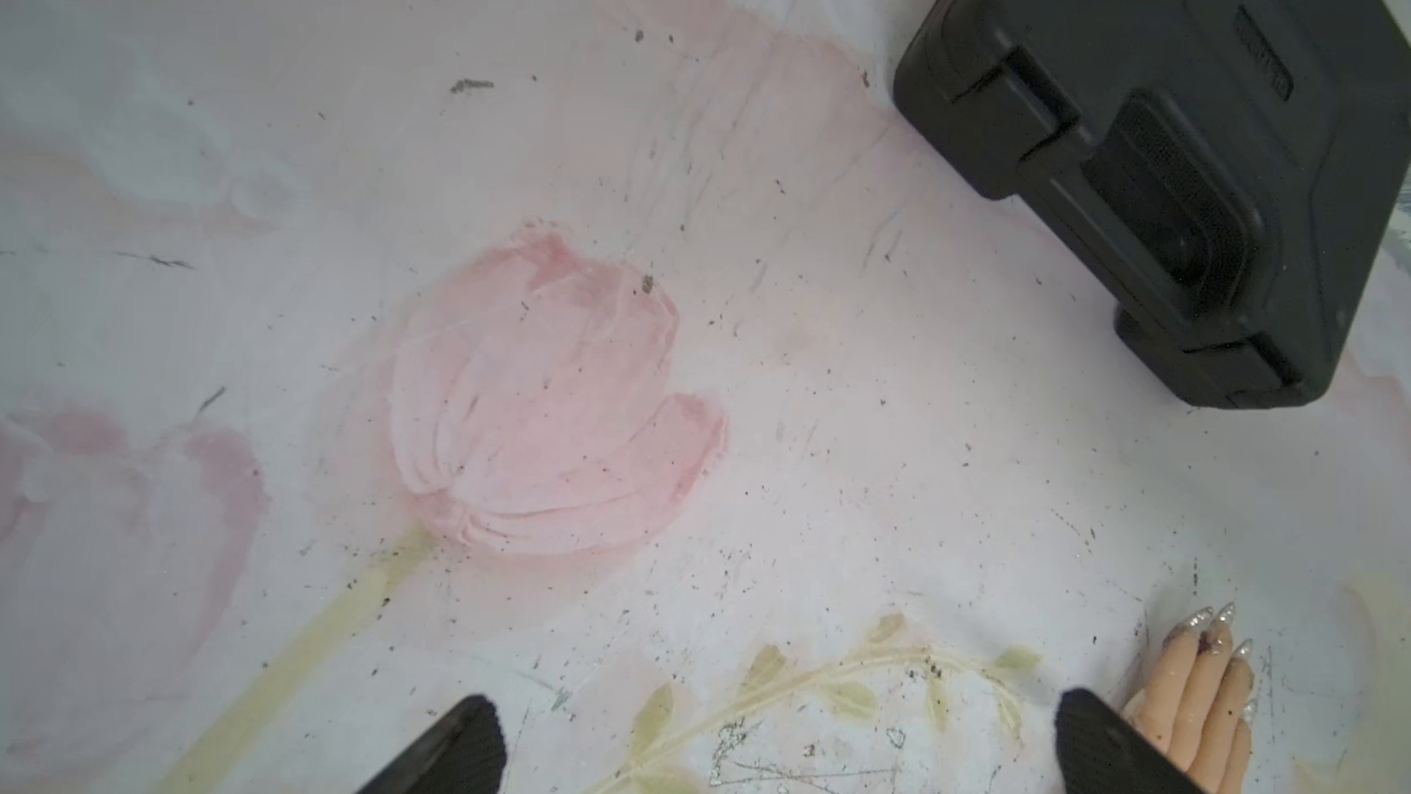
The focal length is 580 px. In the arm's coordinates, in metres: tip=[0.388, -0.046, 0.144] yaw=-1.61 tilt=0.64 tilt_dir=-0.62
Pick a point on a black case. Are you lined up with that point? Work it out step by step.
Black case: at (1196, 141)
Spot straight below the gripper: (650, 565)
Gap right in the image ≈ 0.204 m
Gap up in the image ≈ 0.153 m
Image right, in the arm's axes = (cos(yaw), sin(yaw)) = (cos(-1.61), sin(-1.61)) = (-0.039, -0.999)
Image up, in the arm's axes = (-sin(yaw), cos(yaw)) = (0.999, -0.039)
Move = gap right * image right + gap up * image up = 0.204 * (-0.039, -0.999) + 0.153 * (0.999, -0.039) = (0.145, -0.210) m
Goal = tip + move = (0.388, -0.046) + (0.145, -0.210) = (0.533, -0.256) m
Distance to move = sqrt(0.145^2 + (-0.210)^2) = 0.255 m
Lined up (within 0.02 m)? 0.255 >= 0.02, so no
